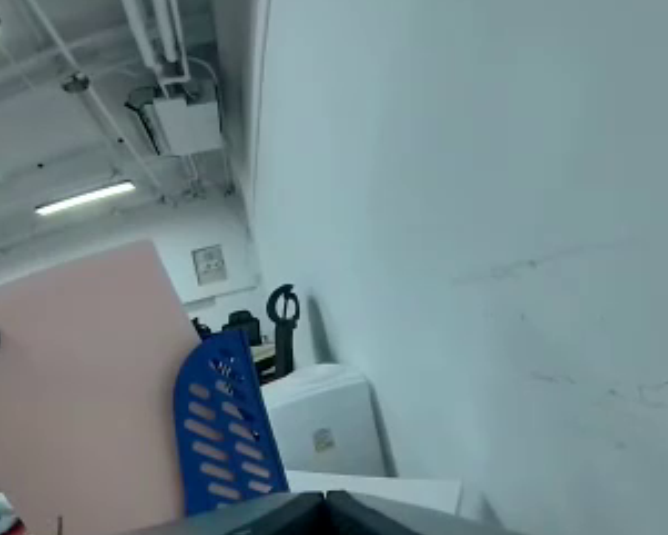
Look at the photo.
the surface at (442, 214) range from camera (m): 0.46
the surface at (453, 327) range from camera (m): 0.47
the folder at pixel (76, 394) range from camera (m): 0.23
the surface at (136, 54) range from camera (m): 2.41
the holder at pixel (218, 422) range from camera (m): 0.32
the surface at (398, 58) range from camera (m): 0.48
